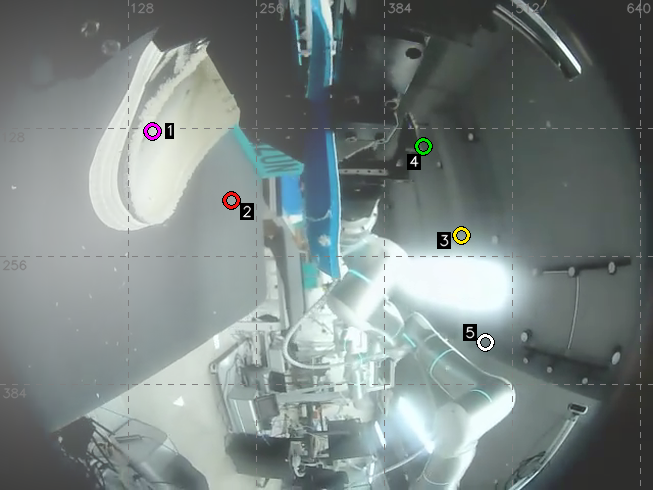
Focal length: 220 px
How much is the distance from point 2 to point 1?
1.0 ft.

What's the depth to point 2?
1.3 ft.

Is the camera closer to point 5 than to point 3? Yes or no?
Yes.

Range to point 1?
0.3 ft.

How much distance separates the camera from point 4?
11.9 ft.

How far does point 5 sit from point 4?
11.8 ft.

